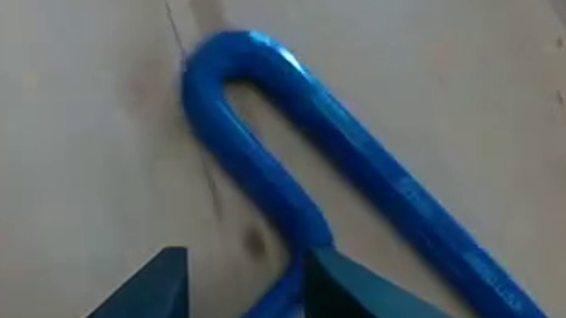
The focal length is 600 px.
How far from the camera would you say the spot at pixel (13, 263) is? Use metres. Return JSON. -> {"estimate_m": 0.106}
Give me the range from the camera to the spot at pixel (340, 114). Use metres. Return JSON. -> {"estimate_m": 0.128}
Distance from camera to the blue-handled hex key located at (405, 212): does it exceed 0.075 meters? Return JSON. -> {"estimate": true}
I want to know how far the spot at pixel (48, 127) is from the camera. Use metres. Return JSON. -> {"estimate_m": 0.116}
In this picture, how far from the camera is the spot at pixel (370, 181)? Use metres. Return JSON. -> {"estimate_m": 0.125}
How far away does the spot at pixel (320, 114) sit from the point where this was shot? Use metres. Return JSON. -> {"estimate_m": 0.127}
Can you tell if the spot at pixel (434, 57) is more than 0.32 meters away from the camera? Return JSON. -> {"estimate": false}
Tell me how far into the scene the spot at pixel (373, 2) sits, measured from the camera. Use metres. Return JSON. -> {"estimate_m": 0.145}
